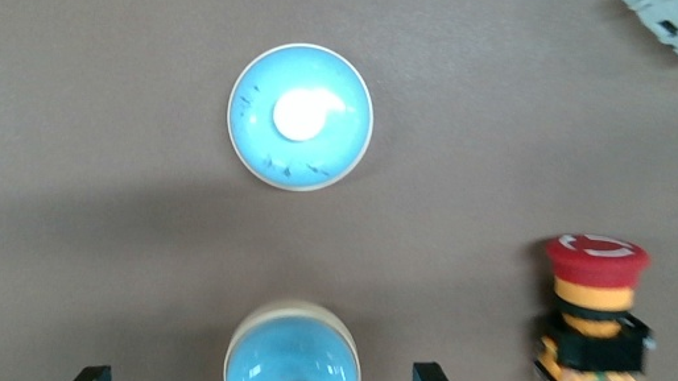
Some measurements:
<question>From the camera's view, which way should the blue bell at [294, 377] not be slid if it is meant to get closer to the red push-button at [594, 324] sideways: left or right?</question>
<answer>Left.</answer>
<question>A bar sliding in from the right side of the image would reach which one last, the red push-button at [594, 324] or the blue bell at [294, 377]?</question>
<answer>The blue bell.</answer>
